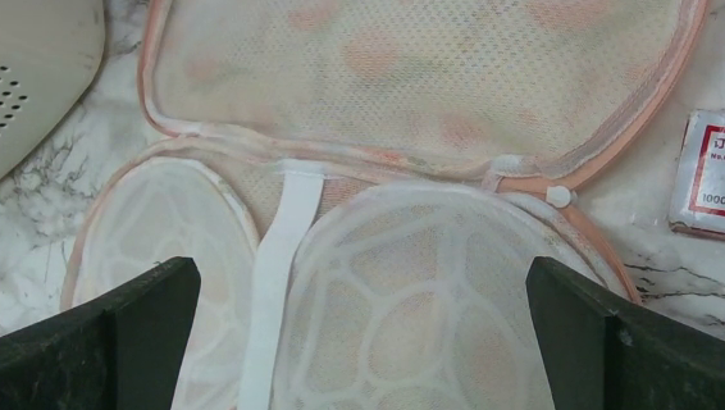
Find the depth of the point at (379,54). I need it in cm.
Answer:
23.3 cm
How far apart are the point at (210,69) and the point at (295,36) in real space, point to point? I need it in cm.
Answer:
6.4 cm
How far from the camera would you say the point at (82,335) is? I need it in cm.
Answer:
9.4 cm
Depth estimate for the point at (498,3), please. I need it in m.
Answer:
0.208 m
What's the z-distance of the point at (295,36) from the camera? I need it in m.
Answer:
0.266 m
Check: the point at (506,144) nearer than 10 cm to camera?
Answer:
No
